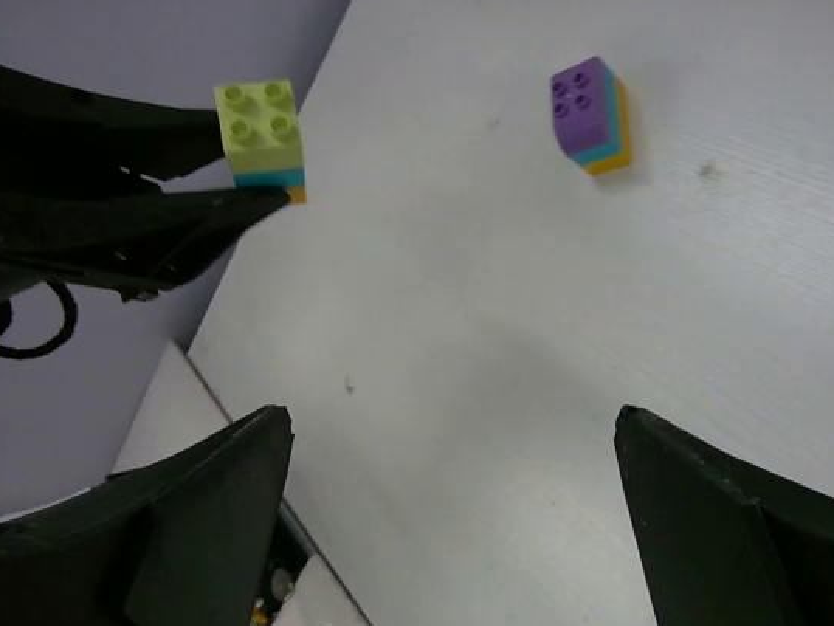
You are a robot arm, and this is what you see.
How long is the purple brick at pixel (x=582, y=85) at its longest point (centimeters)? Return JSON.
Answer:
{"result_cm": 5}
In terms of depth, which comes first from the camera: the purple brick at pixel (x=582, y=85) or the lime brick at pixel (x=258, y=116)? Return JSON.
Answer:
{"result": "lime brick"}
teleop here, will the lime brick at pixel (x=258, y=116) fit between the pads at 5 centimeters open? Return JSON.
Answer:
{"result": true}
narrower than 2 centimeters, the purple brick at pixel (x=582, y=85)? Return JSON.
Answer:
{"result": false}
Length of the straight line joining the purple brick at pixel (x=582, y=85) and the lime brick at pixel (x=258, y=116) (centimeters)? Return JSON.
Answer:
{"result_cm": 23}
